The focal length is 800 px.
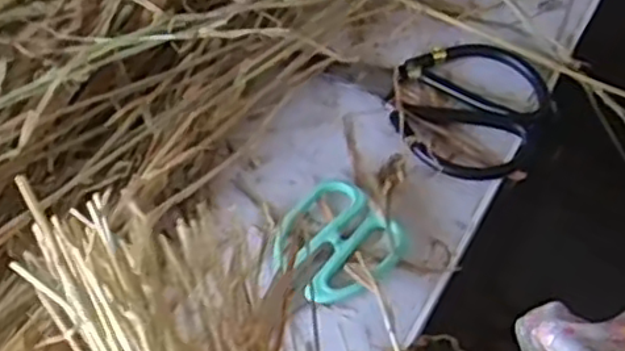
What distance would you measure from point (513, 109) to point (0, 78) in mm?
337

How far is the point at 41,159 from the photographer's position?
1.613ft

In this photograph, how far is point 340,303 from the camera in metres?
0.473

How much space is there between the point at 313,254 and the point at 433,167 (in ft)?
0.343

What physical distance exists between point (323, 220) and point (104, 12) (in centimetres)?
18.8

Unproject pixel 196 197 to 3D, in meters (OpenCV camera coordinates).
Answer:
(-0.075, 0.015, 0.519)

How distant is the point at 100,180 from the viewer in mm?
493

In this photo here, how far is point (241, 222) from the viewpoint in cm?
51.1

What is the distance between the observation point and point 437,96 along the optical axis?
0.561m

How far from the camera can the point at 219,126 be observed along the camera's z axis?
52.4 centimetres

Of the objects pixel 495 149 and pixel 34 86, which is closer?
pixel 34 86

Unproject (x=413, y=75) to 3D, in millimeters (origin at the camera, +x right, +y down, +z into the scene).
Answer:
(72, -70, 570)

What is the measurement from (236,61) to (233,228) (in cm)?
11.4

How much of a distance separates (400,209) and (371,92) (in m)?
0.096

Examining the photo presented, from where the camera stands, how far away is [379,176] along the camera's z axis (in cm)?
52.8

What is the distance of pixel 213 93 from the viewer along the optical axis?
51.8 centimetres

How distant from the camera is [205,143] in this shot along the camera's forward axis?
52.1 centimetres

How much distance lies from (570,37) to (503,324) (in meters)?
0.452

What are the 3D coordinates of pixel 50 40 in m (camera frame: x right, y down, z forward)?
(-0.154, -0.079, 0.483)
